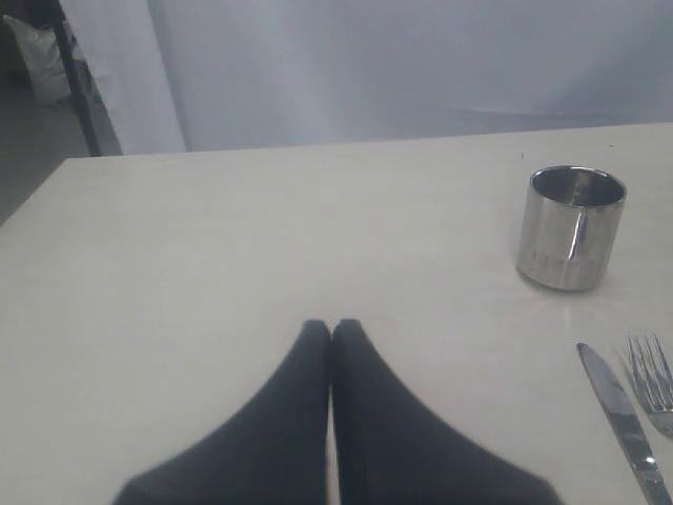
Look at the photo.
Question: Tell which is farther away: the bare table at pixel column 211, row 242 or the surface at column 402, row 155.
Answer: surface at column 402, row 155

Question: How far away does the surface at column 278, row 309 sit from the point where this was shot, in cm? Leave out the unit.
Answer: 41.5

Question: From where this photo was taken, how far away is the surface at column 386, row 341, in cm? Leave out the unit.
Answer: 37.6

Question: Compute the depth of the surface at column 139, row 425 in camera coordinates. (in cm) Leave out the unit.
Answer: 33.3

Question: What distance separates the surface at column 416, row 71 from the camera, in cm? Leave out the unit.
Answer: 84.5

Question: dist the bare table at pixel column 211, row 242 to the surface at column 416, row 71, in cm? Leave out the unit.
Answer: 50.2

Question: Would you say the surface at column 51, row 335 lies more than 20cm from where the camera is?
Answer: yes

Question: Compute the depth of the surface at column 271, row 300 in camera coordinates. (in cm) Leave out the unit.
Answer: 42.5

